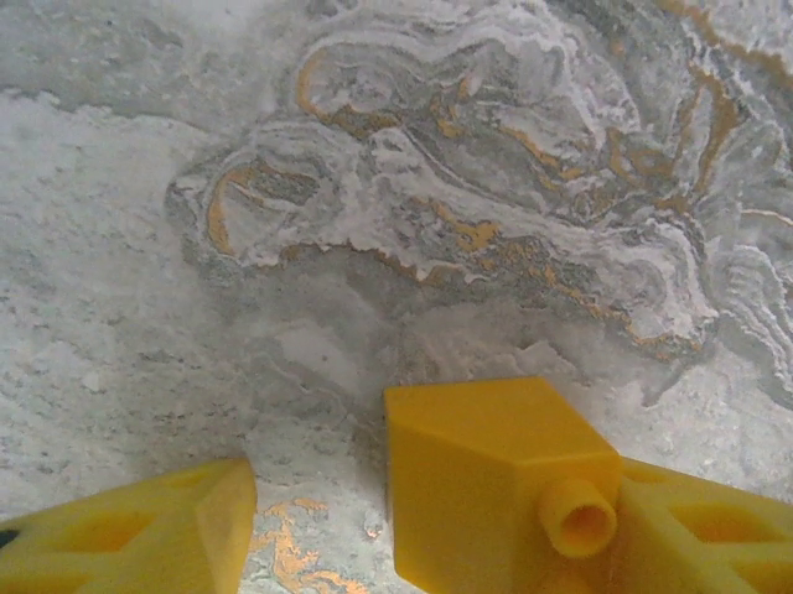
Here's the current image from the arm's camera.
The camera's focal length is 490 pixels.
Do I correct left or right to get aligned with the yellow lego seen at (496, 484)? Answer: Right, that's it.
